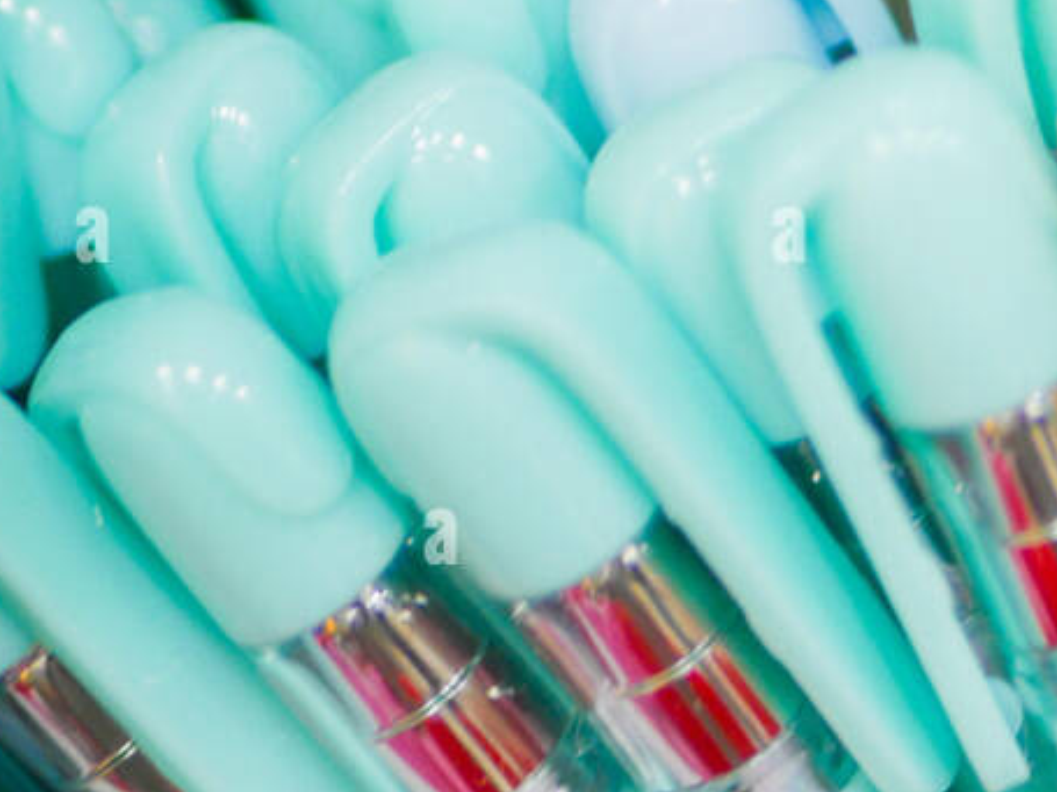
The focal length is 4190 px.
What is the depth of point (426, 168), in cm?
19.8
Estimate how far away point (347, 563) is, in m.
0.20
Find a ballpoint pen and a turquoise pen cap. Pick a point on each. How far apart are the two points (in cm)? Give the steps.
Ballpoint pen: pixel (1007, 470), depth ~ 19.2 cm
Turquoise pen cap: pixel (911, 307), depth ~ 18.8 cm
Gap in the image plane ~ 0.9 cm
Depth gap = 19.2 - 18.8 = 0.4 cm
Straight-line distance = sqrt(gap in the image plane**2 + depth gap**2) = sqrt(0.9**2 + 0.4**2) = 1.0 cm
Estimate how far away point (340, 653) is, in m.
0.20
